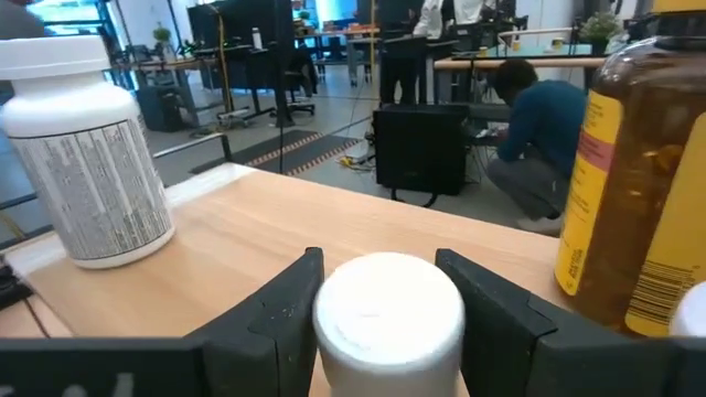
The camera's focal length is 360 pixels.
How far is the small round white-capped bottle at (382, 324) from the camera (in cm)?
7.7
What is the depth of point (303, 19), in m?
4.759
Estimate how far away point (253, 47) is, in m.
4.024
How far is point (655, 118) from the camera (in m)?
0.121
